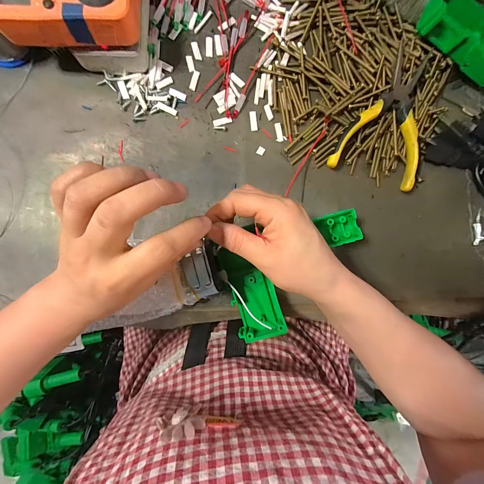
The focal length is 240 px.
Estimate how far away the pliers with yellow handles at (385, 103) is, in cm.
27.3
